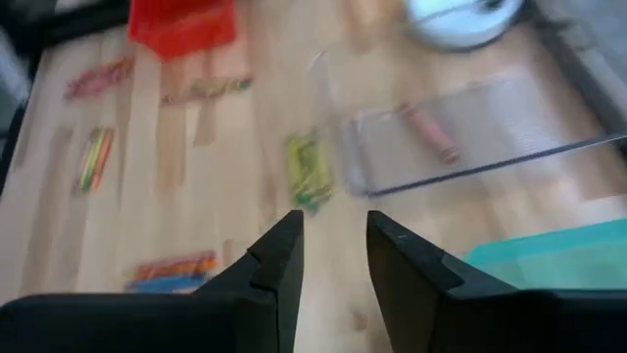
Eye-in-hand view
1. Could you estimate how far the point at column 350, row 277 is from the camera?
Somewhere near 12.0 inches.
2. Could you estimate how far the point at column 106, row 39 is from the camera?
Somewhere near 21.2 inches.
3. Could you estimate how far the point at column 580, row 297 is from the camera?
Somewhere near 1.4 inches.
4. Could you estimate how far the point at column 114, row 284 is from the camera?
Somewhere near 13.7 inches.
